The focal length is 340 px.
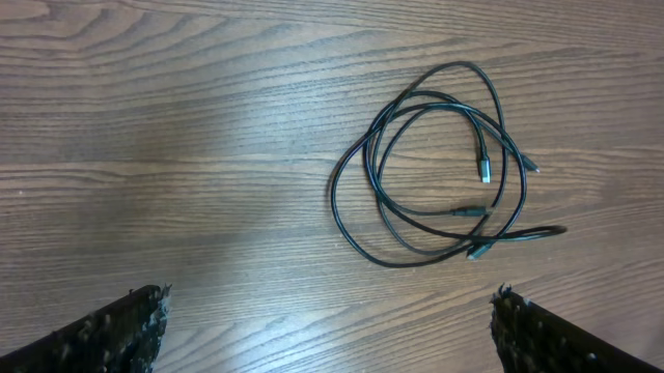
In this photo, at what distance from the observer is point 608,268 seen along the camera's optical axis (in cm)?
46.1

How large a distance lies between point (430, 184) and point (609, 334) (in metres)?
0.38

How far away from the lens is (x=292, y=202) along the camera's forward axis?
32.8cm

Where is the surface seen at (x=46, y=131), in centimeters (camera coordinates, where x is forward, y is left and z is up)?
(26.5, 22.9, 4.5)

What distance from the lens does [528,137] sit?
0.39 meters

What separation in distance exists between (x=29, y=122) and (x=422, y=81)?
0.34 m

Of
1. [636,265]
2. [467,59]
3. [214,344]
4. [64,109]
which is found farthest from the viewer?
[636,265]

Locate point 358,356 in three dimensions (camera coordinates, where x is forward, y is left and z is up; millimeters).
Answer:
(373, -28, -189)

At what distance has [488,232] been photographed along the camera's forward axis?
39.8 centimetres

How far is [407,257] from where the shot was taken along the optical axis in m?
0.37

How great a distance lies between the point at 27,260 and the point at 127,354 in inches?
11.05

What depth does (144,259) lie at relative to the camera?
299mm

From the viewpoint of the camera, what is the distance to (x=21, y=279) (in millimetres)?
275

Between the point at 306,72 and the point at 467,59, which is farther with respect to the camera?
the point at 467,59

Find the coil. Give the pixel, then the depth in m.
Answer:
[446,211], 0.376 m

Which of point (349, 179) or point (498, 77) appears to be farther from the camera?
point (498, 77)

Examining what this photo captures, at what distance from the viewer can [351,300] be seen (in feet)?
1.18

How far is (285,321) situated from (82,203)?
0.700 ft
